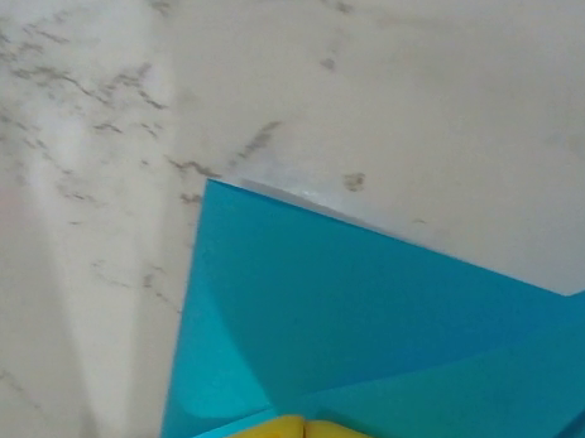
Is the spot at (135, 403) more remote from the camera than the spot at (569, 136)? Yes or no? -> Yes
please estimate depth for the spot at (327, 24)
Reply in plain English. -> From the viewpoint of this photo, the spot at (327, 24) is 92 mm away.
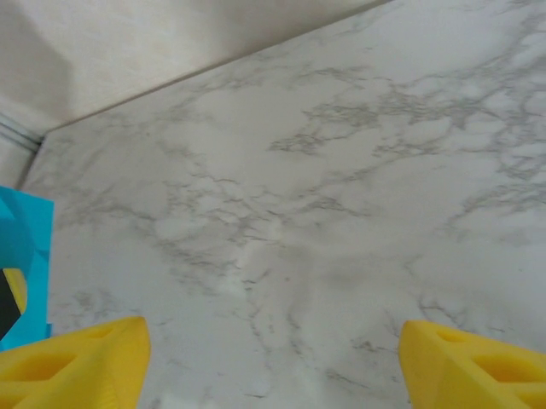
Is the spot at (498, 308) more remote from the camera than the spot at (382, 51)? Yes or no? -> No
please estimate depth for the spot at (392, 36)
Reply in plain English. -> From the viewpoint of this photo, the spot at (392, 36) is 351 mm away.
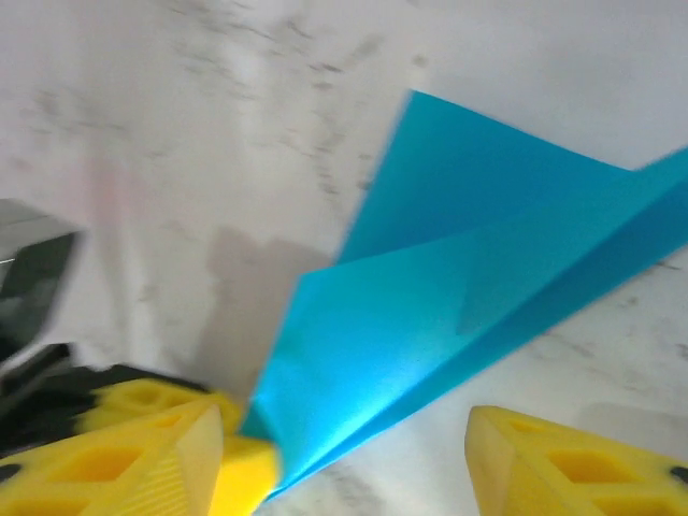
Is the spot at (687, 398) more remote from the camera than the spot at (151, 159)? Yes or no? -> No
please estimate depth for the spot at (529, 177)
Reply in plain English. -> From the viewpoint of this photo, the spot at (529, 177) is 117 mm away.
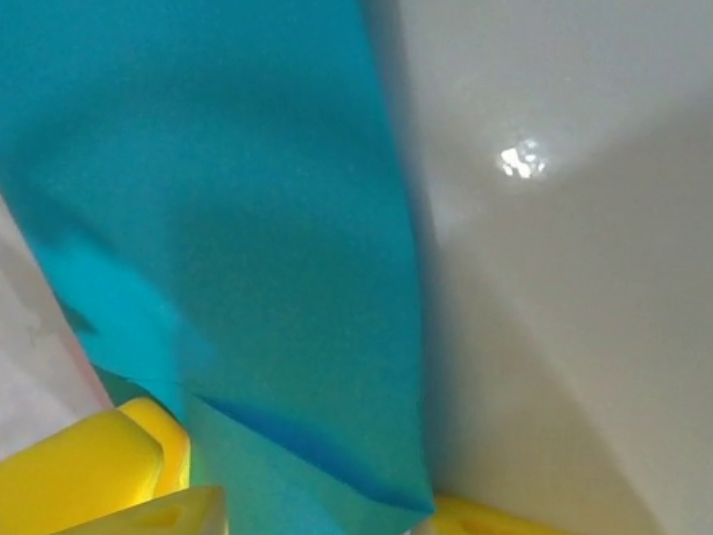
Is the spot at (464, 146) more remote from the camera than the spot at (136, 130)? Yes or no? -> No
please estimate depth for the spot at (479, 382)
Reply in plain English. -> From the viewpoint of this photo, the spot at (479, 382) is 76 mm away.
